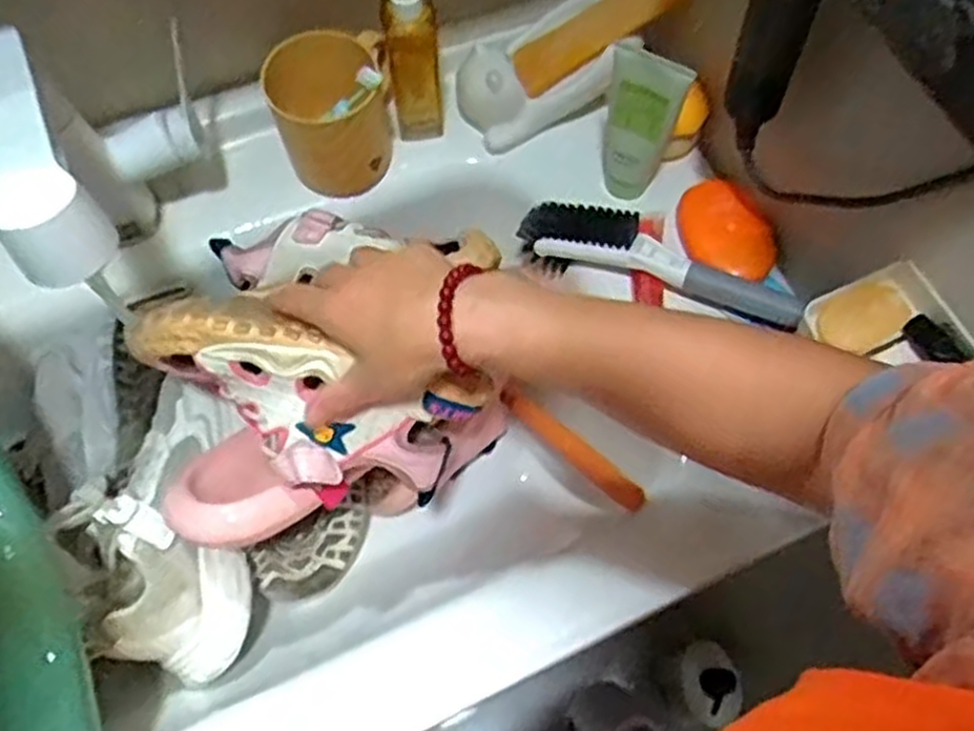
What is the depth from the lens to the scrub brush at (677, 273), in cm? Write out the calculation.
Edge pixels: (520, 221), (802, 304)
True size across the line of sight: about 22.4 cm
Size in pixels = sqrt((802 - 520)^2 + (304 - 221)^2) = 294 px
Focal length: about 820 px
Depth = focal length * true size / size in pixels = 820 * 22.4 / 294 = 62.5 cm
